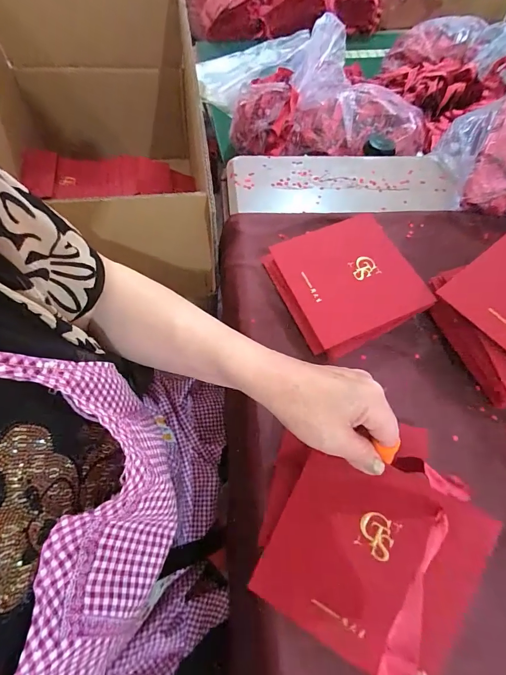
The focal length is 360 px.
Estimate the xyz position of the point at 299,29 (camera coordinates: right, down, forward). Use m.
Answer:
(0.142, -0.936, 1.081)

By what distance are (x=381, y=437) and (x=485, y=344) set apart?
0.18 meters

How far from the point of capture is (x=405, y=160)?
558 millimetres

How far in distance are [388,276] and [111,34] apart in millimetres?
866

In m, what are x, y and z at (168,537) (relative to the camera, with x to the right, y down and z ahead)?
(-0.064, 0.151, 0.269)

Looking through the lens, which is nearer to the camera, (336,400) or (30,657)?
(30,657)

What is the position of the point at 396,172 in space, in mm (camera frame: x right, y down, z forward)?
(217, -250, 540)

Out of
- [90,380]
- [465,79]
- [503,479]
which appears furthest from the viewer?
[465,79]

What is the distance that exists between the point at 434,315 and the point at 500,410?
120 mm

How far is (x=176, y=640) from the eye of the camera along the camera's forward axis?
0.42m

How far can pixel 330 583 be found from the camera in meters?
0.27

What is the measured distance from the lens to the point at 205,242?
47.6 centimetres

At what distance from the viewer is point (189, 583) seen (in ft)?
1.49

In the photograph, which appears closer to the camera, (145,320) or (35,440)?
(35,440)

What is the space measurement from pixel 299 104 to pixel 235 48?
1.667 feet

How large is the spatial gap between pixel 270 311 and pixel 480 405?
0.814ft

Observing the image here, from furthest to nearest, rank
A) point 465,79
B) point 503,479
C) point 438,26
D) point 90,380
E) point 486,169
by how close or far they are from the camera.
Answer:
point 438,26, point 465,79, point 486,169, point 503,479, point 90,380

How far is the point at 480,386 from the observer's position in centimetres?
37.7

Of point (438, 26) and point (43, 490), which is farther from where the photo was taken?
point (438, 26)

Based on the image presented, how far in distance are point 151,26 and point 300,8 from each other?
0.60 metres

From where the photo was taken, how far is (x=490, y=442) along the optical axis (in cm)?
36.7

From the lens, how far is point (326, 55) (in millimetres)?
733

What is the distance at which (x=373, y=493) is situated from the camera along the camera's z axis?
279 millimetres
